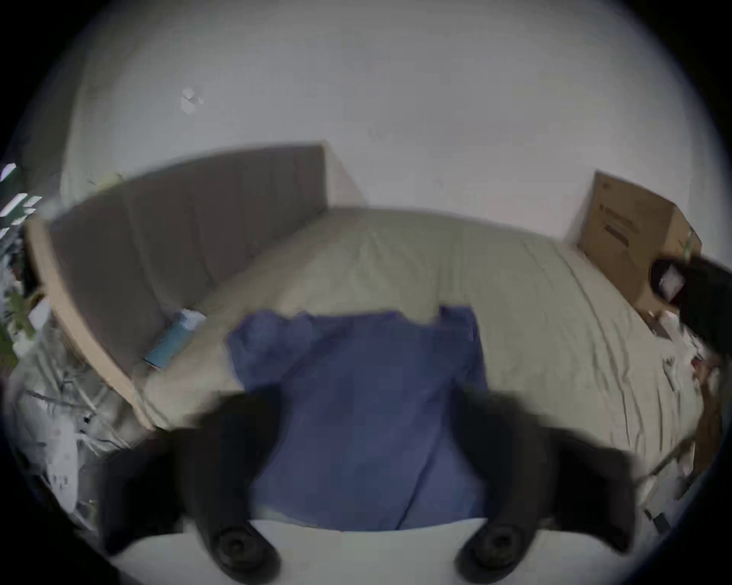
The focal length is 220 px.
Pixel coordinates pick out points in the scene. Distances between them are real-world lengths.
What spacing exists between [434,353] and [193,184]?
581 millimetres

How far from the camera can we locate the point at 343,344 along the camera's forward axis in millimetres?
311

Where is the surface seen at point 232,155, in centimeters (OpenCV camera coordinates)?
(-34.8, -35.8, 41.8)

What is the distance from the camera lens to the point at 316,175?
0.877 m

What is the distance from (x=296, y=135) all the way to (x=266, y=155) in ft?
1.903

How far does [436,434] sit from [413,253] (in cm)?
47.1

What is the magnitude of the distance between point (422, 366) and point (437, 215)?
32.19 inches

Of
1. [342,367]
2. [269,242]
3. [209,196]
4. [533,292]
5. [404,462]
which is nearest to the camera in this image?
[404,462]

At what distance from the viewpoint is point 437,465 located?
17.6 cm

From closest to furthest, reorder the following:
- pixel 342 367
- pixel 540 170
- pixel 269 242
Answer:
pixel 342 367 → pixel 269 242 → pixel 540 170

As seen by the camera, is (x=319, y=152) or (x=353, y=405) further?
(x=319, y=152)

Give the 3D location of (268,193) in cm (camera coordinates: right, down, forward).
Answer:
(-31.5, -32.0, 60.3)

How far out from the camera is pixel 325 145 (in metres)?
0.899

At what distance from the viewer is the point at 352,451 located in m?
0.198

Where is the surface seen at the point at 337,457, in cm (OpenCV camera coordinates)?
(-3.2, 18.0, 19.2)

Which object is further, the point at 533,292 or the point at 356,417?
the point at 533,292

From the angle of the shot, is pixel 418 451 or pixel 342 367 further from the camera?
pixel 342 367

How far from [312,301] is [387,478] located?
1.087 ft

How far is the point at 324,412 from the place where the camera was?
23.6 centimetres

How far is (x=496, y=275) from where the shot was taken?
50.7 cm

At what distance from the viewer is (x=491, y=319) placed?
0.376 meters

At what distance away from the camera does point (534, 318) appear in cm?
37.2

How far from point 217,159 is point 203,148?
49.76 inches
